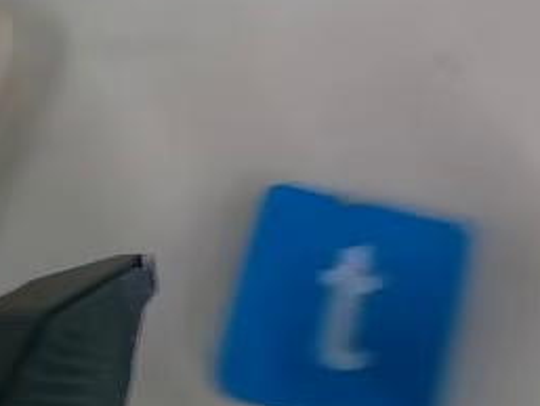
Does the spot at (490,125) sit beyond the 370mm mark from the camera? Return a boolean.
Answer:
false
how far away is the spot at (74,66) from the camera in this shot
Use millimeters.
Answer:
Depth: 166mm.
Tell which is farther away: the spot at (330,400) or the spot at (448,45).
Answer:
It would be the spot at (448,45).
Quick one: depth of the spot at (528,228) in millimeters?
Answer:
142mm, roughly.
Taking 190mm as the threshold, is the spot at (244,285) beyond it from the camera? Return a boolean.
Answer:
false
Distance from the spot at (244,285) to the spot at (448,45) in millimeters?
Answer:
61mm or so.
